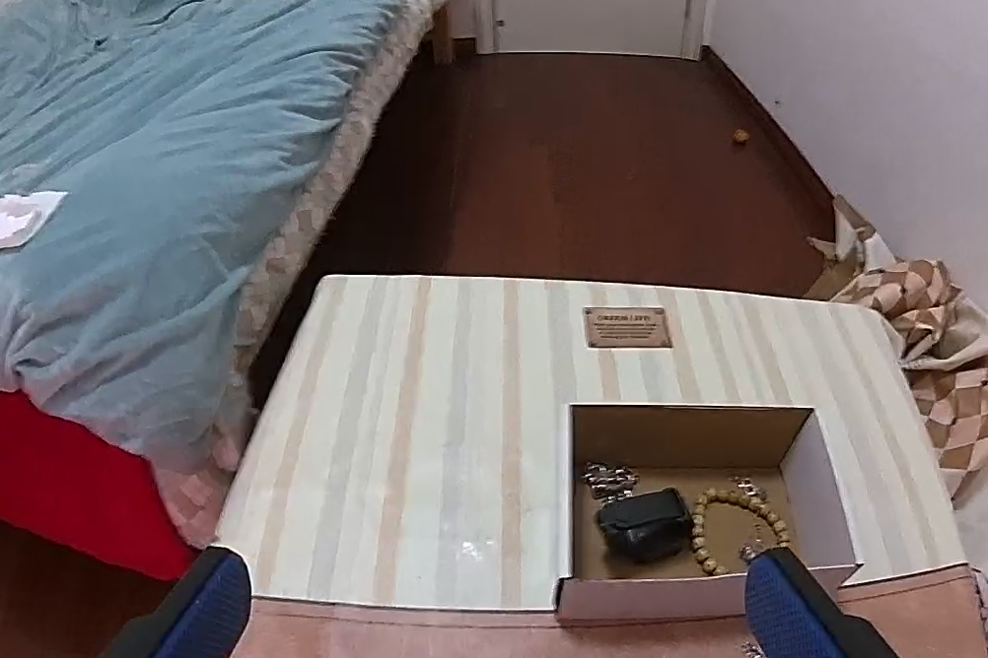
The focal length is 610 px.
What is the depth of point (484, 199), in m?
1.479
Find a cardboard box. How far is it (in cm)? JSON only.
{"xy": [689, 446], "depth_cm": 40.4}
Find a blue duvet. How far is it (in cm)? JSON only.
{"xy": [175, 91], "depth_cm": 66.2}
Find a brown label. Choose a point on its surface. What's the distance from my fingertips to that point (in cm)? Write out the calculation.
Where the fingertips would meet: at (493, 532), depth ≈ 13.1 cm
Brown label: at (613, 326), depth ≈ 52.6 cm
Forward = object depth - fingertip depth = 52.6 - 13.1 = 39.5 cm
Right of the fingertips ≈ 10.5 cm
Down from the fingertips ≈ -7.8 cm
Total distance = sqrt(forward^2 + right^2 + down^2) = sqrt(39.5^2 + 10.5^2 + (-7.8)^2) = 41.6 cm
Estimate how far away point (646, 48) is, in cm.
222.0
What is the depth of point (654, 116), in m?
1.820
